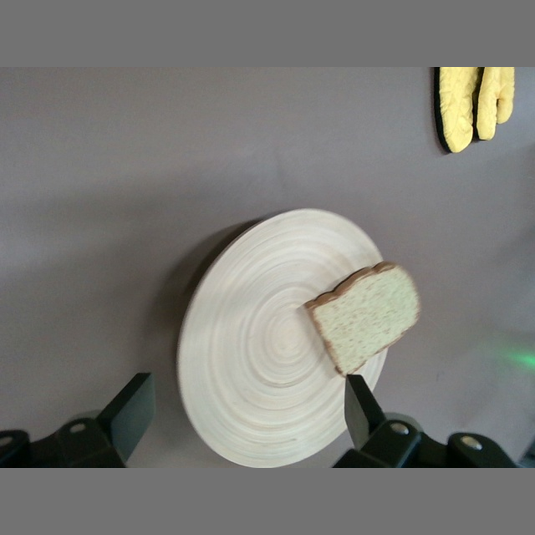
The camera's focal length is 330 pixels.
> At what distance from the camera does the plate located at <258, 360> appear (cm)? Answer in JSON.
{"result_cm": 38.0}
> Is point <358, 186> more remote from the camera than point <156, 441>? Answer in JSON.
{"result": true}
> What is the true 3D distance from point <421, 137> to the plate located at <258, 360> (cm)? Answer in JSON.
{"result_cm": 44.0}
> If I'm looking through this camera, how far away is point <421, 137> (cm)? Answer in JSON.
{"result_cm": 52.5}
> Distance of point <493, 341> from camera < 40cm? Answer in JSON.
{"result": false}
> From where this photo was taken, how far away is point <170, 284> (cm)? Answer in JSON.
{"result_cm": 32.6}
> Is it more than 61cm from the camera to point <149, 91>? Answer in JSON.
{"result": false}
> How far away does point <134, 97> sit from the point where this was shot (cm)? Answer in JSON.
{"result_cm": 28.6}
